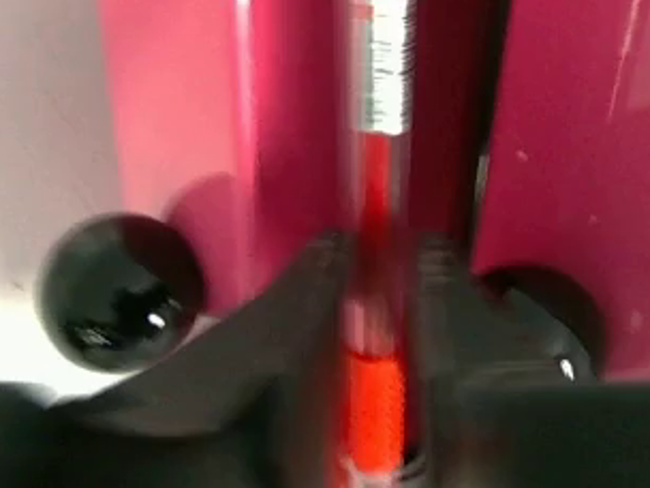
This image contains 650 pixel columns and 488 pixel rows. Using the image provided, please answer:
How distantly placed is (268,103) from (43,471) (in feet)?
0.359

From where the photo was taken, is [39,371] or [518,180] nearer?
[518,180]

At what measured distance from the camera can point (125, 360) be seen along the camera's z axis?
0.169 metres

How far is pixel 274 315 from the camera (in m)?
0.104

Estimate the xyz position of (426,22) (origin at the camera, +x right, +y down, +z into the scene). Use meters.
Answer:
(0.021, -0.045, 0.166)

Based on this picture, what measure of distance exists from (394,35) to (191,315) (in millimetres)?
78

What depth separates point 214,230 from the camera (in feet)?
0.521

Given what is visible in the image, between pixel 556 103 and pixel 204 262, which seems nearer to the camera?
pixel 556 103

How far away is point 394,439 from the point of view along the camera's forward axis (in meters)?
0.146

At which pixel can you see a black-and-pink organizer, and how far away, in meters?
[640,61], 0.126 meters

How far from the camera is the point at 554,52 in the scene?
140 millimetres

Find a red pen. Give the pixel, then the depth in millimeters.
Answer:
(377,39), 117 millimeters

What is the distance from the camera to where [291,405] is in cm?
8.4

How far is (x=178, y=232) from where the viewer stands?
170mm

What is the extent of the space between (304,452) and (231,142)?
63mm

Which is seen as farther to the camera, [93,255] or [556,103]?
[93,255]

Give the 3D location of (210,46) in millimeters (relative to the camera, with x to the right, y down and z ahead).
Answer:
(-18, -32, 135)

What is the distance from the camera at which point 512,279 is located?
16.0cm

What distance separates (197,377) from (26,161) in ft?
0.588
